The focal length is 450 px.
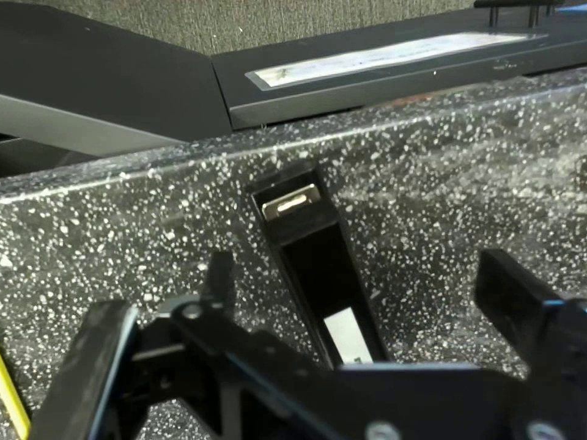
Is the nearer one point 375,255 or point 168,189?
point 168,189

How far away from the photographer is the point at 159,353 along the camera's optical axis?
111mm

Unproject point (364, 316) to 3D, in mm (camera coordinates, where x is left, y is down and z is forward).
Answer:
(-34, 46, 214)

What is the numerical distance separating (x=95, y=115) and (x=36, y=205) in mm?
57

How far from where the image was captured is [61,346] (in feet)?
0.724

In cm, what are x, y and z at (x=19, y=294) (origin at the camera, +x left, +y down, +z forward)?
(12.8, 3.5, 20.6)

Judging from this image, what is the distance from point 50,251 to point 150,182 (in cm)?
5.7

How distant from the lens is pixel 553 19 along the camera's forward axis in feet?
1.682

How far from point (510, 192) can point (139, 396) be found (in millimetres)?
199

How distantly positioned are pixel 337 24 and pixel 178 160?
935 mm

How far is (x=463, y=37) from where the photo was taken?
0.506 m

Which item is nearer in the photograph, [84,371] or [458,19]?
[84,371]

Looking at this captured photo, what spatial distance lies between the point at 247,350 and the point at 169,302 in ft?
0.112

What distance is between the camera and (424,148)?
8.38 inches

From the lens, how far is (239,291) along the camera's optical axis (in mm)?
226

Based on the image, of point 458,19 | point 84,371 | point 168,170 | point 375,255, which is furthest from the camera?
point 458,19

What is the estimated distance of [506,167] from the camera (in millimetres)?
224

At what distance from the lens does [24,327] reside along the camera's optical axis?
0.213m

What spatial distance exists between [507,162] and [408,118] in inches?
2.23

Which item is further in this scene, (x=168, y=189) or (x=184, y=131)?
(x=184, y=131)

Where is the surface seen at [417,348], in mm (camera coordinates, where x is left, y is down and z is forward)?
(-71, 74, 260)

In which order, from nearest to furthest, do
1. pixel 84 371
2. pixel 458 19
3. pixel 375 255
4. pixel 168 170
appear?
pixel 84 371
pixel 168 170
pixel 375 255
pixel 458 19

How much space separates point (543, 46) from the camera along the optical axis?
0.393 meters
